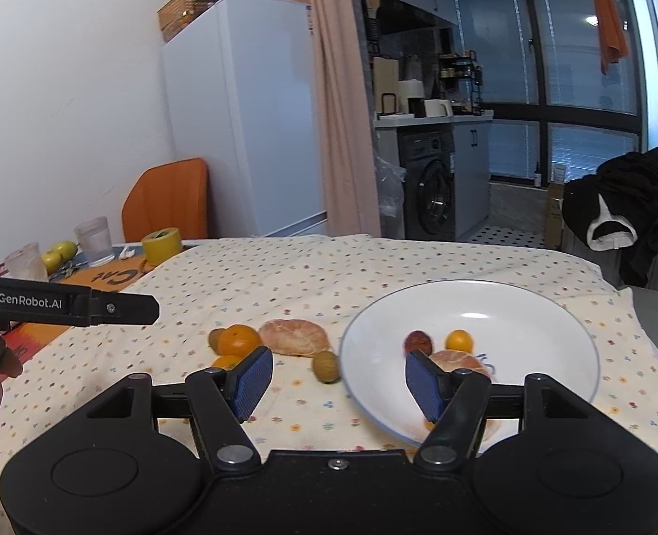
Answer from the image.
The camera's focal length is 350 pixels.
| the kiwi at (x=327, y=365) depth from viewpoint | 0.275 m |
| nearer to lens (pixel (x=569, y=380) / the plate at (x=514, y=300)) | pixel (x=569, y=380) |
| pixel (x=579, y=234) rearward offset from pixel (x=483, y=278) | 0.490 m |
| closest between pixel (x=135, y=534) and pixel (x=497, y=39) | pixel (x=135, y=534) |
